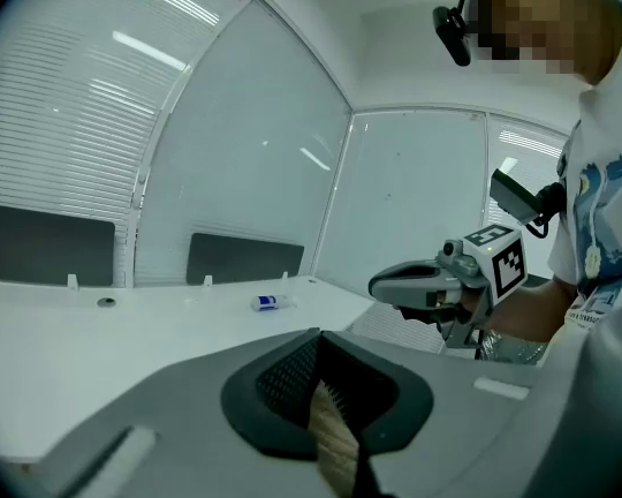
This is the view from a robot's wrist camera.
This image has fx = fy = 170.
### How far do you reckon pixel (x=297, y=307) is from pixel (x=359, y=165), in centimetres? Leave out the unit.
114.6

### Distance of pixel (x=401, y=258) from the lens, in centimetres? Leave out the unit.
108.7

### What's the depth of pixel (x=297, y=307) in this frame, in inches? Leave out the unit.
30.5

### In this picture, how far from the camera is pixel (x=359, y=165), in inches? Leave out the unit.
49.9

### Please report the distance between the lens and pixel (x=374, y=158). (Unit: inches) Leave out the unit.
47.3

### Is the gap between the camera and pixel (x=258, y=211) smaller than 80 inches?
yes

